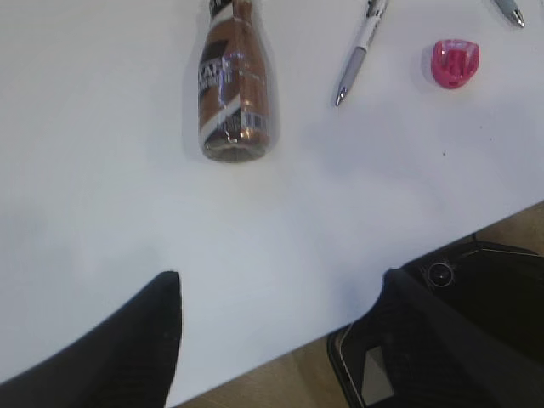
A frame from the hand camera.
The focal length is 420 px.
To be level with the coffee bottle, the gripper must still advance 23.0cm.
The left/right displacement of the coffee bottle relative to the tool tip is 3.5cm to the left.
